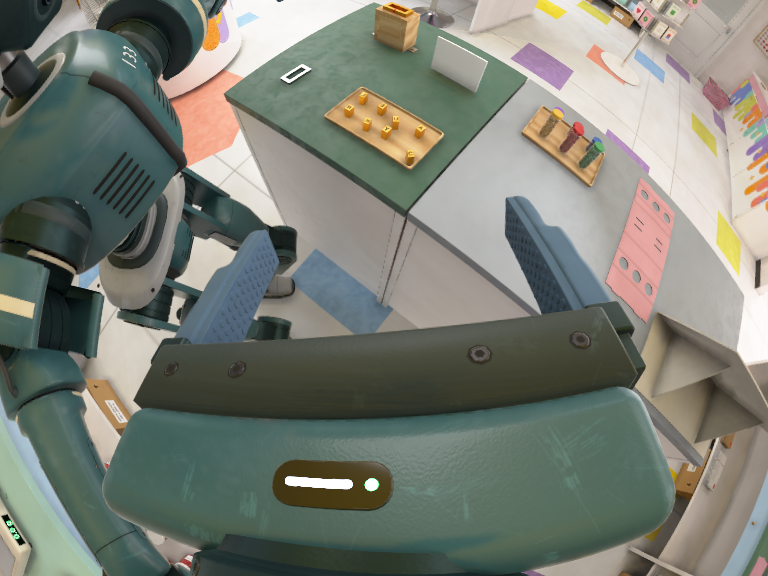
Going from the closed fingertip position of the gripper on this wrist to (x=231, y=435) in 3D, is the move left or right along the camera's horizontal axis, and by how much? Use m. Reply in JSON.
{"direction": "left", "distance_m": 0.028}

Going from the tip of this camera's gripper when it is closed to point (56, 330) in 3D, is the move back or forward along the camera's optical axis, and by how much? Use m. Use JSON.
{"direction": "forward", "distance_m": 0.059}

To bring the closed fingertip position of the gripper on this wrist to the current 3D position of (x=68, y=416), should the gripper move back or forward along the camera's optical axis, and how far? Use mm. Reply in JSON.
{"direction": "forward", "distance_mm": 26}

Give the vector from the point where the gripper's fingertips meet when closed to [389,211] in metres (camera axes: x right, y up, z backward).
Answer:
(0.011, 0.130, -0.519)

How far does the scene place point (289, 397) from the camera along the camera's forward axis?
0.06m

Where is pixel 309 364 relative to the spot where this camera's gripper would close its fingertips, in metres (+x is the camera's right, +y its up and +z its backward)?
(-0.015, -0.042, 0.086)

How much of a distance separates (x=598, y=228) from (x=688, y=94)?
4.27 metres

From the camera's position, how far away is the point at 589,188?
2.179ft

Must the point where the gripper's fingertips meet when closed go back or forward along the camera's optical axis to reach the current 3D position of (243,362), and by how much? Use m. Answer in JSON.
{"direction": "back", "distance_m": 0.083}

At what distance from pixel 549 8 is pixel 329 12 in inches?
93.60

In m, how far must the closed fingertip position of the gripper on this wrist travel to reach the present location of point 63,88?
0.34

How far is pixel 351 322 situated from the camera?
4.626 ft

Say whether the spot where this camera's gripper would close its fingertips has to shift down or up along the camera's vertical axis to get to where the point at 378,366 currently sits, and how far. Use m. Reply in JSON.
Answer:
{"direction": "down", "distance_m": 0.042}

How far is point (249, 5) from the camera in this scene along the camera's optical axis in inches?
79.72

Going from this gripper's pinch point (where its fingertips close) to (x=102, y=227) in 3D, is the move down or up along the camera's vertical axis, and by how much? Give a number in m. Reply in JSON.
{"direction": "up", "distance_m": 0.040}

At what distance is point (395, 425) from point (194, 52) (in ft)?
1.79

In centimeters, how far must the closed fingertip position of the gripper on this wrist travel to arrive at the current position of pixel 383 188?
49.4

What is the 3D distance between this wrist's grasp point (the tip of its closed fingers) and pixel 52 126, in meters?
0.32

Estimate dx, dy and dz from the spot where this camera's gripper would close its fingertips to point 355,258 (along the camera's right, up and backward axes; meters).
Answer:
(-0.097, 0.073, -0.971)

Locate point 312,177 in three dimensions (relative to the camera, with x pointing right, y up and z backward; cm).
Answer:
(-17.7, 27.3, -78.2)
